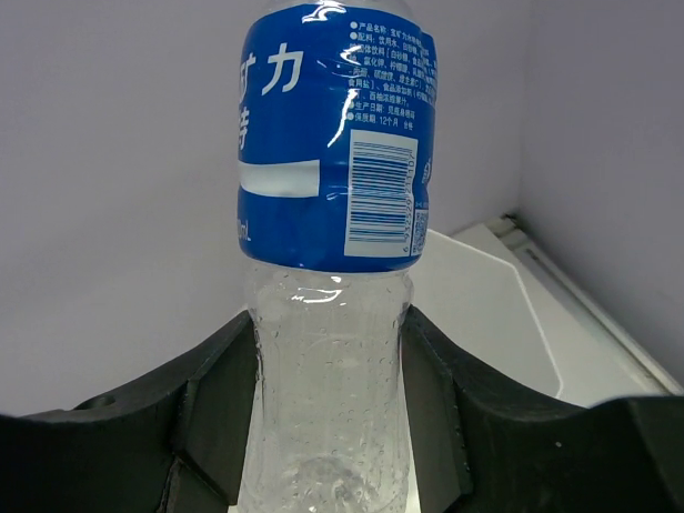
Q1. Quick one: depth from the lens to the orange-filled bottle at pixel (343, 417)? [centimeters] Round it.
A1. orange-filled bottle not found

